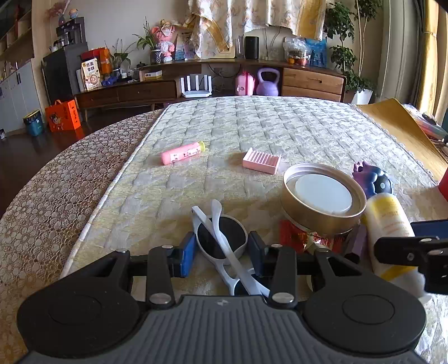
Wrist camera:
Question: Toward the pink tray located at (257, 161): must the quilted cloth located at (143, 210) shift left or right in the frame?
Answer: right

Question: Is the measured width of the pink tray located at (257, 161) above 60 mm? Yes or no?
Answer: no

